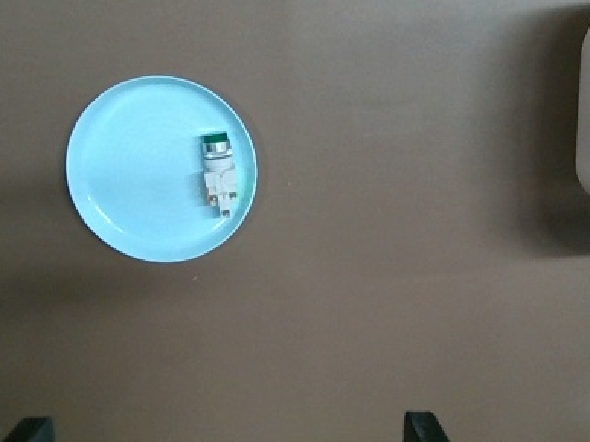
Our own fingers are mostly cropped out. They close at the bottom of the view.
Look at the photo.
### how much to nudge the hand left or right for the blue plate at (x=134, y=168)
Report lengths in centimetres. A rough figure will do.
Just about 12 cm left.

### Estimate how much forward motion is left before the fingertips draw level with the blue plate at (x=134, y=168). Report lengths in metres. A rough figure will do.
About 0.43 m, forward only.

